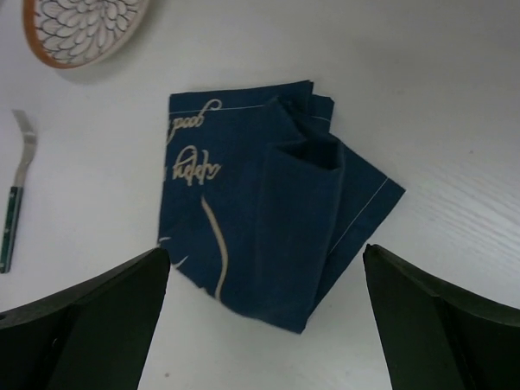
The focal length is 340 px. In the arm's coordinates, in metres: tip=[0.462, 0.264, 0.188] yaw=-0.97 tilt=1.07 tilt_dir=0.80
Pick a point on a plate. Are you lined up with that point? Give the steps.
Plate: pixel (72, 34)
Spot straight below the gripper: (323, 258)
Gap right in the image ≈ -0.314 m
Gap up in the image ≈ 0.286 m
Image right, in the arm's axes = (cos(yaw), sin(yaw)) = (cos(-0.97), sin(-0.97)) = (0.565, -0.825)
Image up, in the arm's axes = (-sin(yaw), cos(yaw)) = (0.825, 0.565)
Move = gap right * image right + gap up * image up = -0.314 * (0.565, -0.825) + 0.286 * (0.825, 0.565) = (0.059, 0.421) m
New position = tip + move = (0.462, 0.264) + (0.059, 0.421) = (0.521, 0.685) m
Distance to move = sqrt(0.059^2 + 0.421^2) = 0.425 m
Lined up (within 0.02 m)? 0.425 >= 0.02, so no
